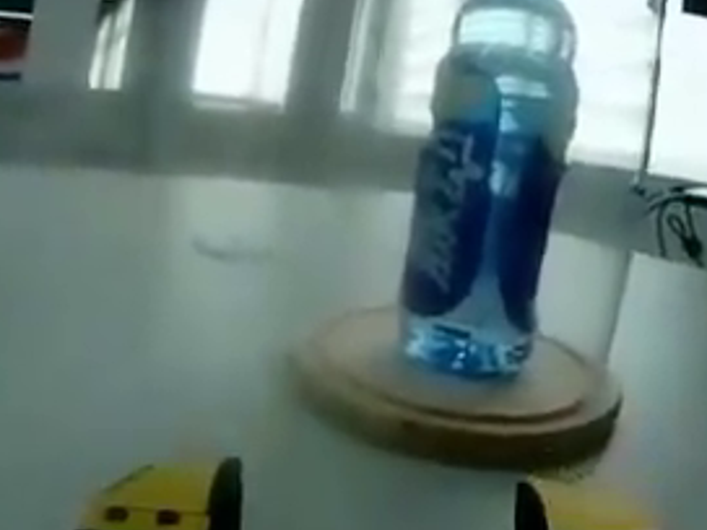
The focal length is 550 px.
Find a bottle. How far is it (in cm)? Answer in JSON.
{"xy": [505, 87], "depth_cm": 22.8}
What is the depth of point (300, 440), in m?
0.20
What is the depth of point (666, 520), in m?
0.17
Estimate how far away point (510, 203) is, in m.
0.24
